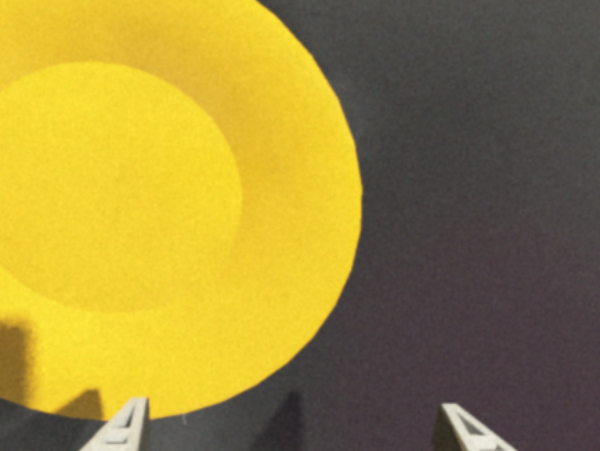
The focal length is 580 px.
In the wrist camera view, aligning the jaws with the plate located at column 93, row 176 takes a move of 0.057 metres to the left and 0.035 metres up.
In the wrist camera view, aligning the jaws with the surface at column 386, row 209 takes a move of 0.036 metres to the right and 0.022 metres up.
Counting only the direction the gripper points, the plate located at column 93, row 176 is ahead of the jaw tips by 0.063 metres.
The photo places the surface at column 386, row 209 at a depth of 0.187 metres.
